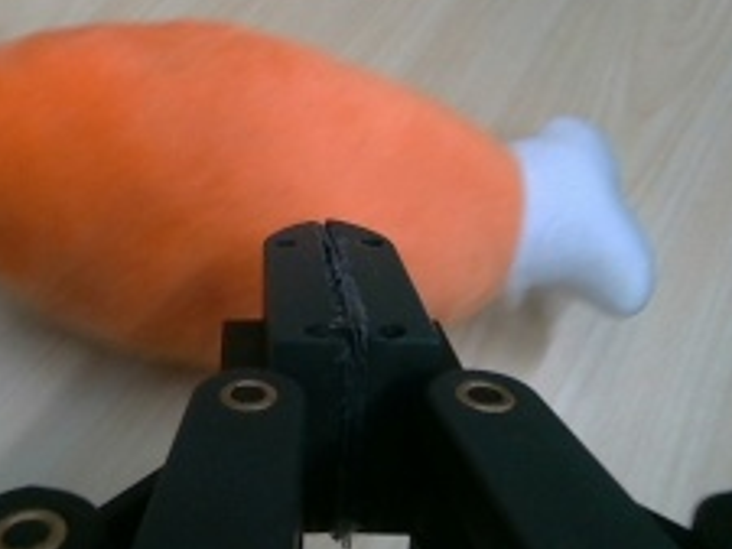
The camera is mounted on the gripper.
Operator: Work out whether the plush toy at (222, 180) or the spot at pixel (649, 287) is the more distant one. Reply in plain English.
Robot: Measured from the camera, the farther of the plush toy at (222, 180) and the spot at pixel (649, 287) is the spot at pixel (649, 287).
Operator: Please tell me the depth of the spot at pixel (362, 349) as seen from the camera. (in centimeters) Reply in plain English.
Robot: In camera coordinates, the spot at pixel (362, 349) has a depth of 8.2cm.
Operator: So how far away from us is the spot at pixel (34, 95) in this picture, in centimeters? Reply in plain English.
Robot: Seen from the camera, the spot at pixel (34, 95) lies at a depth of 12.1cm.
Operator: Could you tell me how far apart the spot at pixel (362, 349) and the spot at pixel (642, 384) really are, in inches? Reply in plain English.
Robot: The spot at pixel (642, 384) lies at a distance from the spot at pixel (362, 349) of about 5.2in.
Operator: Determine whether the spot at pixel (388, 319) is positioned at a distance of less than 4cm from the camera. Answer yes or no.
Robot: No.
